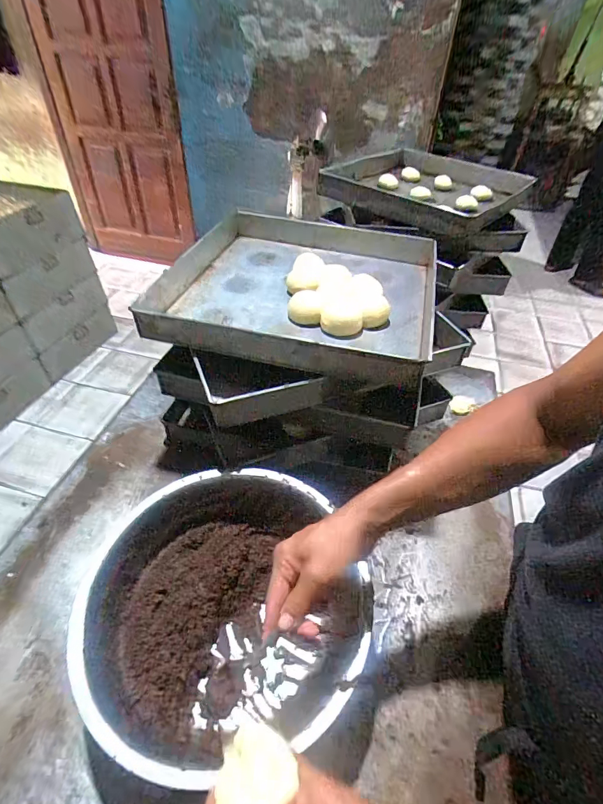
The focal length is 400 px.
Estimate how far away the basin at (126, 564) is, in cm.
53.3
